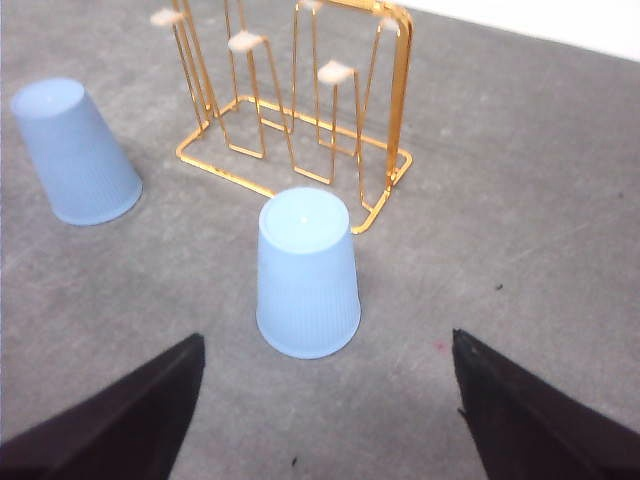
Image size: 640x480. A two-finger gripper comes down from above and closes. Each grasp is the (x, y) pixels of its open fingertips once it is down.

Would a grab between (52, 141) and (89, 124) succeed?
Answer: No

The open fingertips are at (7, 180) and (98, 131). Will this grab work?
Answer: No

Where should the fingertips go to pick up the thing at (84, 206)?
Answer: [[26, 156], [99, 104]]

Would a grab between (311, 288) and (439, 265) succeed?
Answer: No

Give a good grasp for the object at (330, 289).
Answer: [[241, 264], [367, 257]]

